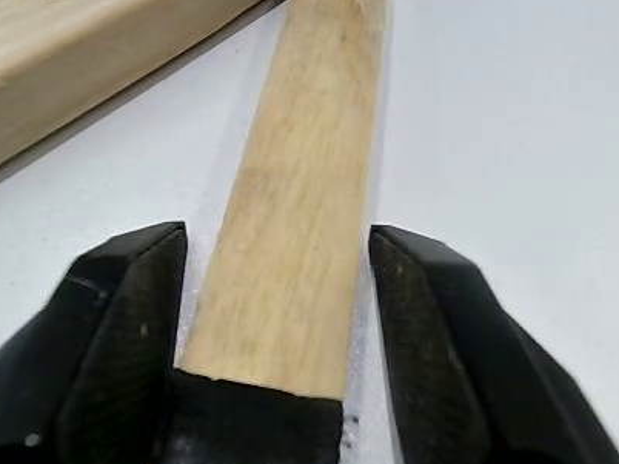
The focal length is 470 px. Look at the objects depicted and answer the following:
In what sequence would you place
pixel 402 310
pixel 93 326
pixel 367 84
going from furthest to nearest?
1. pixel 367 84
2. pixel 402 310
3. pixel 93 326

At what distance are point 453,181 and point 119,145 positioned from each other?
82 mm

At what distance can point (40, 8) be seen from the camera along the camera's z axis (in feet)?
0.329

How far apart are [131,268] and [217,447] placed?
3.0 cm

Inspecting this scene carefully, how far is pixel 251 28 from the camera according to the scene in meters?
0.137

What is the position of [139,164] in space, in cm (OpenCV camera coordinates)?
(-4.1, -1.6, 11.0)

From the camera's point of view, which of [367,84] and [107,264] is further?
[367,84]

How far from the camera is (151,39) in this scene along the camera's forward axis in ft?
0.377

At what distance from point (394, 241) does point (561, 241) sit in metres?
0.045

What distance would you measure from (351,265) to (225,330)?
1.03 inches

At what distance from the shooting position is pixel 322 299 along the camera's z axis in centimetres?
8.3

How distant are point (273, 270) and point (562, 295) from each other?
0.210ft

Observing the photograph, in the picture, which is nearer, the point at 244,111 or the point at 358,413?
the point at 358,413

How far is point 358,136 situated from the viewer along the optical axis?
0.347 feet

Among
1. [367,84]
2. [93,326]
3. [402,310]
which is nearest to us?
[93,326]

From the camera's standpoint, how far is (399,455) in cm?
9.0

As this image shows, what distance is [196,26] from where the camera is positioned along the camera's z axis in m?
0.124

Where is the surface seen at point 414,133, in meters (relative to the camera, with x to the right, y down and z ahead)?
(0.027, -0.026, 0.122)

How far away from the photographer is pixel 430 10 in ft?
0.471

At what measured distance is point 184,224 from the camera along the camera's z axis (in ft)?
0.332

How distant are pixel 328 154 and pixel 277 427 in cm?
5.4

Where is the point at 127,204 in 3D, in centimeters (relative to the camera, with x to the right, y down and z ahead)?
(-4.2, -0.6, 10.5)

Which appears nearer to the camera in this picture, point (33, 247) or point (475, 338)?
point (475, 338)
